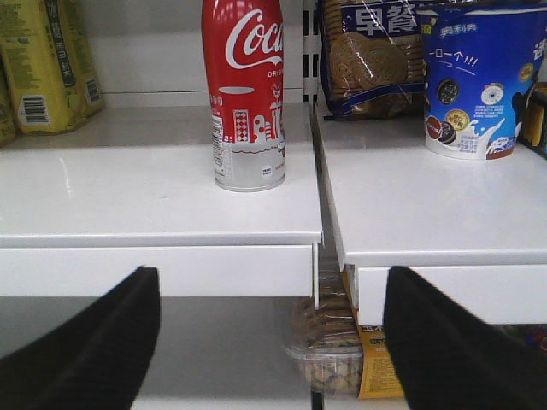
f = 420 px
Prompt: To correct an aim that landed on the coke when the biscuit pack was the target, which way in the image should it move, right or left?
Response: Left

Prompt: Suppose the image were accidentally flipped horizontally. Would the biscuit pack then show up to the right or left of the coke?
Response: Right

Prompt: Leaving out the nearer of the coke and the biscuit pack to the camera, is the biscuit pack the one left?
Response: Yes

